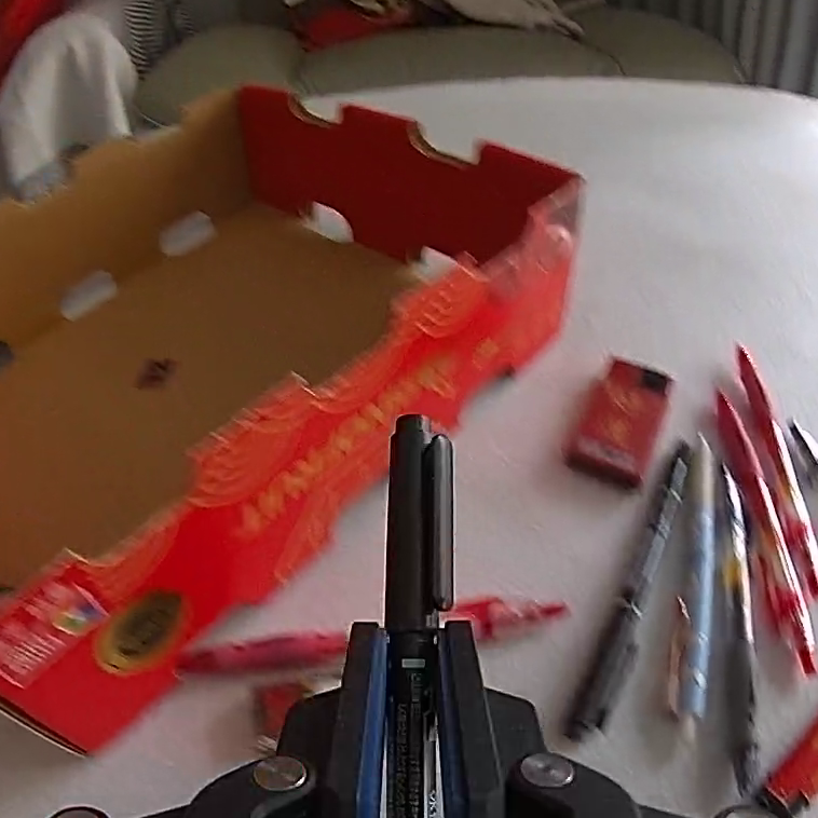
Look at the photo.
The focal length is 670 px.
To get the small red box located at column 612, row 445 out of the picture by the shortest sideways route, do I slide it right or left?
Right.
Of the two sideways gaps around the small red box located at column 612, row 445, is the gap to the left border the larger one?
Yes.
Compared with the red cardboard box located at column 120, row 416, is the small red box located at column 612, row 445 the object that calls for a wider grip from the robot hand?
No.
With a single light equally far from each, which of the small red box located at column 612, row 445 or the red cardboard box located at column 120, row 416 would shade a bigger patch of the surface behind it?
The red cardboard box.
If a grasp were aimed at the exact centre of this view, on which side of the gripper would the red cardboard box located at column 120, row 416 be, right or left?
Left.
